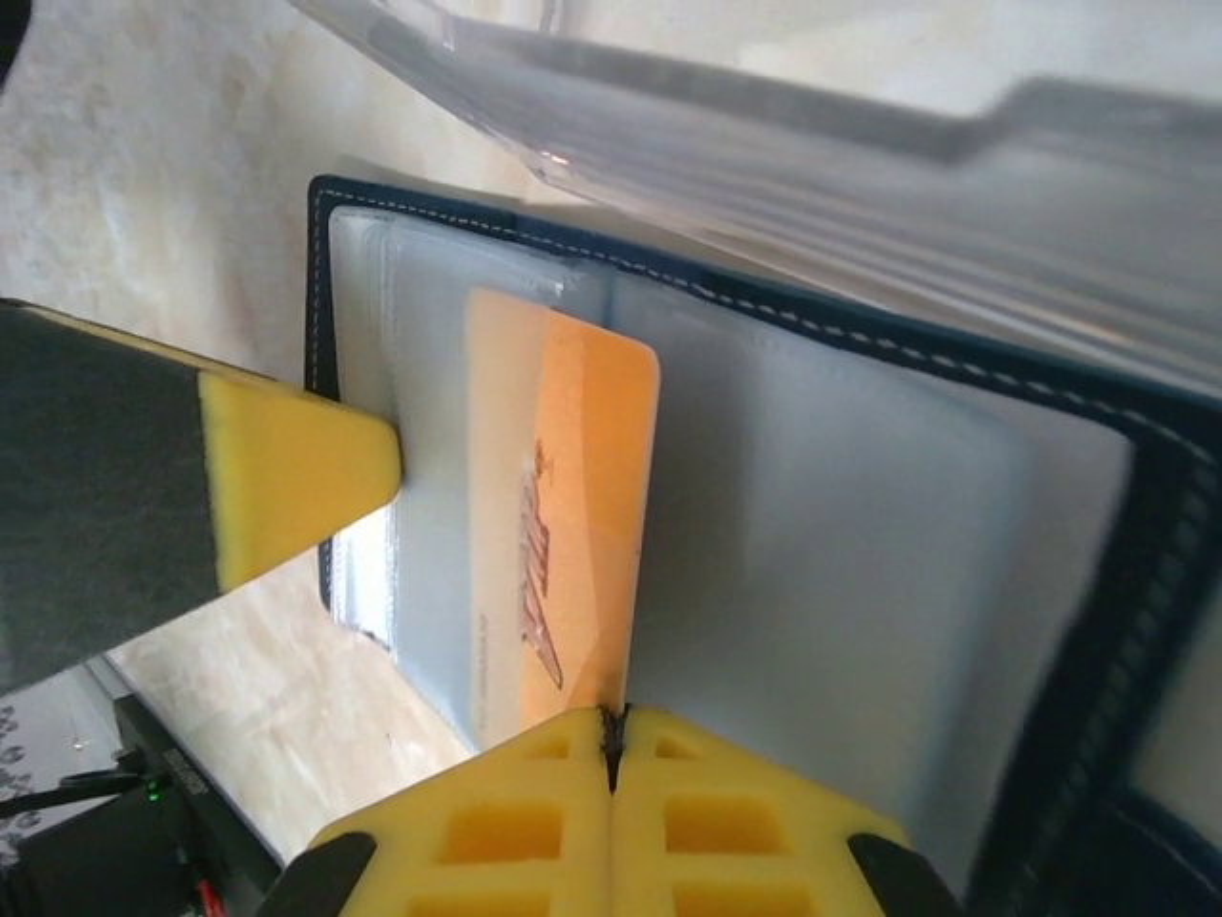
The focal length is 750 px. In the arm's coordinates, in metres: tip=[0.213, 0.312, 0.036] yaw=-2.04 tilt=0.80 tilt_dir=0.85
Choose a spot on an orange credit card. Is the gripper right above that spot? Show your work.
Orange credit card: pixel (562, 390)
Where the gripper would land: (720, 683)
Offset right in the picture ≈ -0.019 m
Offset up in the picture ≈ 0.042 m
Picture right, in the arm's axes = (cos(yaw), sin(yaw)) = (cos(-2.04), sin(-2.04)) = (-0.452, -0.892)
Picture up, in the arm's axes = (-sin(yaw), cos(yaw)) = (0.892, -0.452)
Move = offset right × picture right + offset up × picture up = -0.019 × (-0.452, -0.892) + 0.042 × (0.892, -0.452) = (0.046, -0.002) m
Goal = tip + move = (0.213, 0.312) + (0.046, -0.002) = (0.259, 0.310) m
Distance to move = √(0.046² + (-0.002)²) = 0.046 m
Lined up (within 0.02 m)? 0.046 ≥ 0.02, so no
